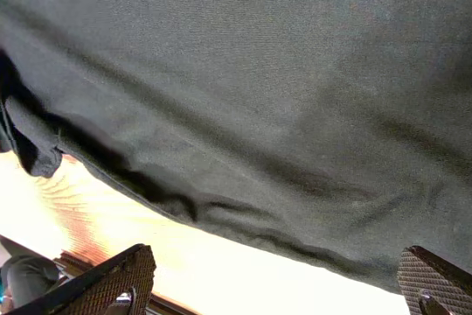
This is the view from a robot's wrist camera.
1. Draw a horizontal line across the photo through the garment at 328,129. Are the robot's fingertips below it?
yes
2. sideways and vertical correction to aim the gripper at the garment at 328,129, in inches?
1.1 in to the right; 0.7 in up
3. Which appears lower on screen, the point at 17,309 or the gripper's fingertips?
the point at 17,309
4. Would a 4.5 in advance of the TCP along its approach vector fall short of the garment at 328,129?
no
